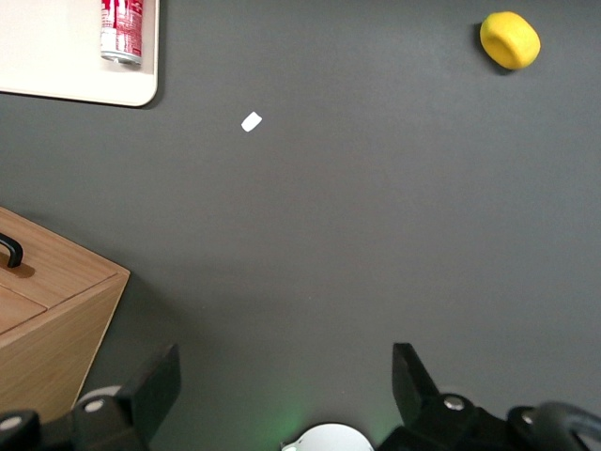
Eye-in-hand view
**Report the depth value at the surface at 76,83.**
Depth: 53.5 cm.

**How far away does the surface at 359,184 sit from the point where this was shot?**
Around 55.0 cm.

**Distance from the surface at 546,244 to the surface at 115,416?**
approx 62.9 cm

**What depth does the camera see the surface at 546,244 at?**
The camera is 55.7 cm from the surface at 546,244.

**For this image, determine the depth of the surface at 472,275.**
57.0 cm from the camera.

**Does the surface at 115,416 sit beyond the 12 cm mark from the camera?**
No

